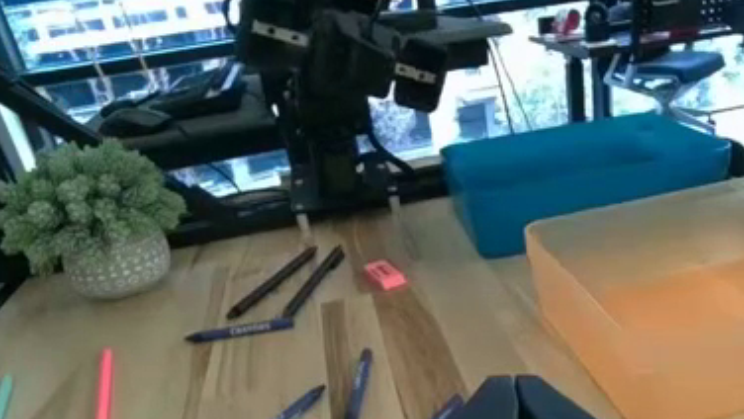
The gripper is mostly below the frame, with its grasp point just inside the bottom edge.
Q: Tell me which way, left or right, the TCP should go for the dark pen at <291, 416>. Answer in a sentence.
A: Horizontally, the dark pen at <291, 416> is offset from the gripper to the left.
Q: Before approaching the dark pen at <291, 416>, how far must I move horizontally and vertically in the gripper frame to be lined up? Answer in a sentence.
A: Aligning the claw with the dark pen at <291, 416> in the tool frame takes 119 mm to the left and 163 mm down.
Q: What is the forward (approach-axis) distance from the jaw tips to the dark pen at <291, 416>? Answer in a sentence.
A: To be level with the dark pen at <291, 416>, the gripper must still advance 260 mm.
